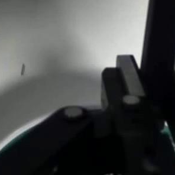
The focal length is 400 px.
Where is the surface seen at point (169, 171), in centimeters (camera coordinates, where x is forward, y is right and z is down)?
(9.4, 1.8, 1.8)

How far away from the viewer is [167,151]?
3.98 inches

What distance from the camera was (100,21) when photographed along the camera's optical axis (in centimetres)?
27.2

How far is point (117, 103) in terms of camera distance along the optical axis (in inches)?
5.12

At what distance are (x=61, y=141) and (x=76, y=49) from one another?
0.170 m

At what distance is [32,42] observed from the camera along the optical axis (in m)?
0.270

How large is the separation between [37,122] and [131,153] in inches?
7.68

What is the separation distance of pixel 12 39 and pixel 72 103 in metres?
0.062

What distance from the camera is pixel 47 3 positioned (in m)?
0.262

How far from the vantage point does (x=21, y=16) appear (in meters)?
0.262

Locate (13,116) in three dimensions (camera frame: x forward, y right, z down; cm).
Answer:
(28.6, -5.2, 2.0)

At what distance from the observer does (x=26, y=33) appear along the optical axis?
0.875ft

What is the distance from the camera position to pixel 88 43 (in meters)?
0.277

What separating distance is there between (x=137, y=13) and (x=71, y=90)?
0.070 meters

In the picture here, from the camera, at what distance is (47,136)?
113mm

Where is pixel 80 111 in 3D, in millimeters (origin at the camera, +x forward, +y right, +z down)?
(125, -2, 7)

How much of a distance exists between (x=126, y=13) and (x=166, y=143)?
182 mm
